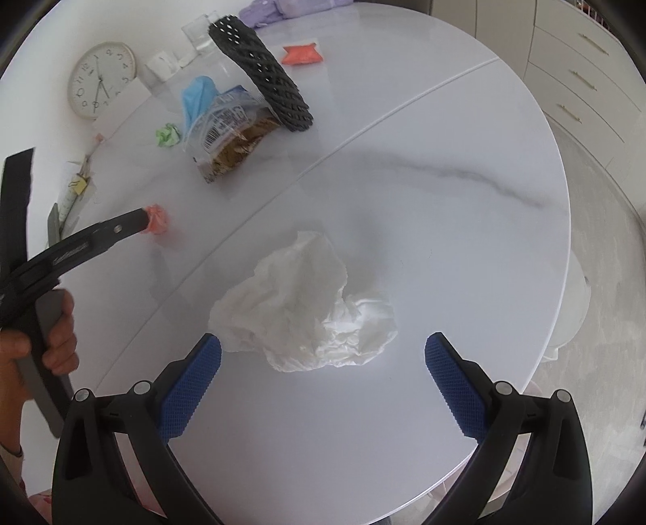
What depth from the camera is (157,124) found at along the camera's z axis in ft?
1.110

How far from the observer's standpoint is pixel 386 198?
0.172 metres

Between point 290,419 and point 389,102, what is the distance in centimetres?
28.7

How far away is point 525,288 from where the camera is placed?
12.7cm

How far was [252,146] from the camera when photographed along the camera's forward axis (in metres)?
0.222

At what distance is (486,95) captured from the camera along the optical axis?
0.182 meters

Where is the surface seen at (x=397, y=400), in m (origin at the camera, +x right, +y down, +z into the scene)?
(0.046, 0.081, 0.130)

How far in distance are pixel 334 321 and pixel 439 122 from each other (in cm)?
19.6

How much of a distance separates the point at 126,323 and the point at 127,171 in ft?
0.926

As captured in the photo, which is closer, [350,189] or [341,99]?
[350,189]

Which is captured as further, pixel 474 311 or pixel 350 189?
pixel 350 189

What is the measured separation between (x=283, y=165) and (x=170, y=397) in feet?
0.643

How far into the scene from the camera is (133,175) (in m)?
0.295

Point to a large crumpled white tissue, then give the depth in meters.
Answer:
(307,306), 0.163 meters

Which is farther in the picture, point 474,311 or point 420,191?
point 420,191

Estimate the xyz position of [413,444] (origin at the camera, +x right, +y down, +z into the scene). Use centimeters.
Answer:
(5.7, 11.1, 11.8)

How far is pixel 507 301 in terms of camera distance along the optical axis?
0.129m

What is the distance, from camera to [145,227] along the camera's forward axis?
6.87 inches
